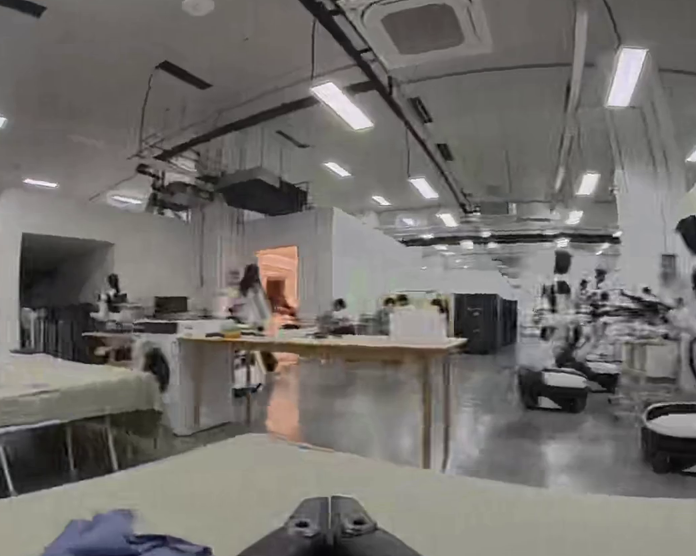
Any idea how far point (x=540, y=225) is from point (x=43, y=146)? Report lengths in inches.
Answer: My estimate is 451.6 inches.
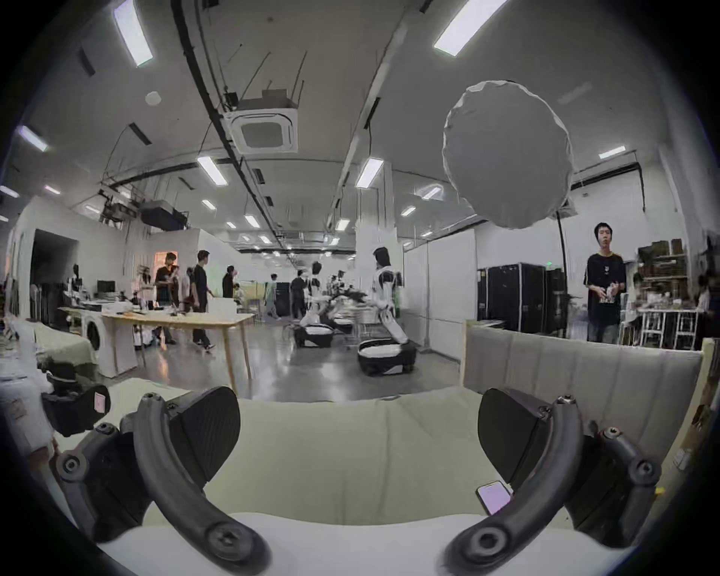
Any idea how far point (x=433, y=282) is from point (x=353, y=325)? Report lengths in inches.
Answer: My estimate is 90.8 inches.
